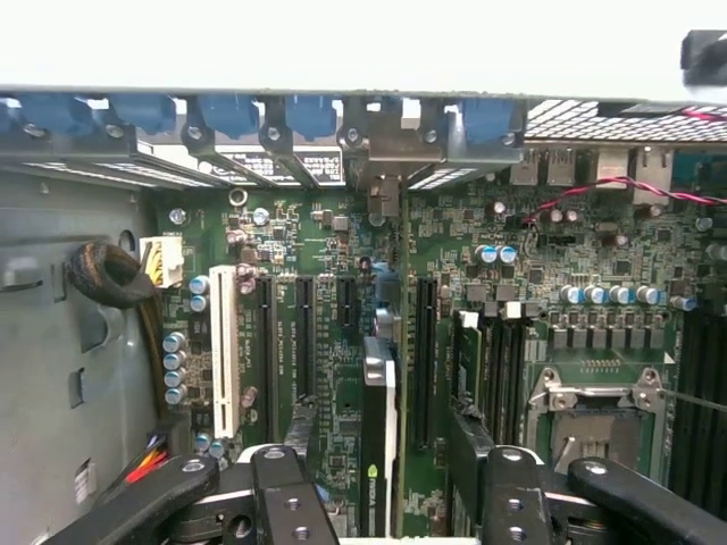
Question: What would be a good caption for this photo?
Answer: A black two-fingered gripper reaches into the open case of a desktop computer.

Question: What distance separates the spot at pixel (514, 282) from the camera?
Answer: roughly 23.2 cm

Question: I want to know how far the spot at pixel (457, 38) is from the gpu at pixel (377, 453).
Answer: roughly 14.1 cm

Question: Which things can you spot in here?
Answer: I can see green circuit boards, black expansion slots, a long white slot, blue-topped capacitors, an upright card with an NVIDIA logo, a metal processor socket, a red and white twisted wire, bundled cables, metal slot brackets and black gripper fingers.

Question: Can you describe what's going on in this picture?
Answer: The view looks into an open metal computer case, with green circuit boards full of slots, capacitors and connectors. Two black gripper fingers reach in from the bottom edge. A metal panel with slot brackets and vents runs across the upper part, and bundled cables sit on the left.

